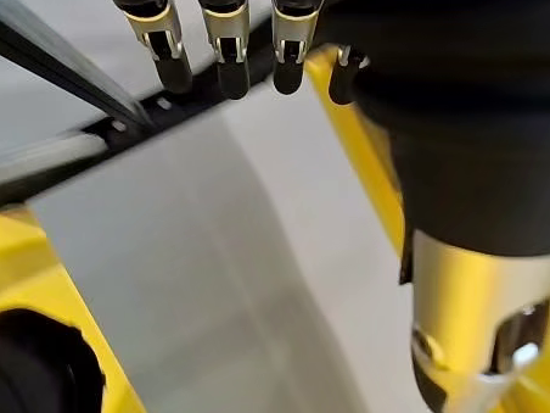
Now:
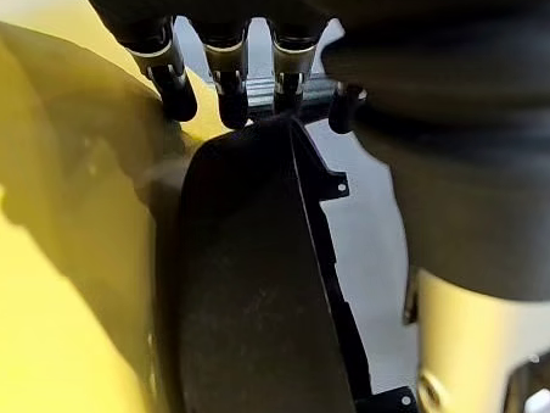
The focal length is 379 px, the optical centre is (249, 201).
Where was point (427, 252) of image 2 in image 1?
on the gripper
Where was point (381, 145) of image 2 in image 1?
on the gripper
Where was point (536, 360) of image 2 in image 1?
on the gripper
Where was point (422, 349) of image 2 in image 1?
on the gripper
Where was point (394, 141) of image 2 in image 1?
on the gripper
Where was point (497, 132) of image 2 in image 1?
on the gripper
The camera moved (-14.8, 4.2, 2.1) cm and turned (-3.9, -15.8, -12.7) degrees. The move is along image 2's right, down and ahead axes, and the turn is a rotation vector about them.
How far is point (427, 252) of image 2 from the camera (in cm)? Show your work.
In image 1: it moves with the camera, so can't triangulate
Depth by eye ≈ 6.9 cm
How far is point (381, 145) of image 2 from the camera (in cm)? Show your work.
In image 1: it moves with the camera, so can't triangulate
Depth by eye ≈ 6.5 cm
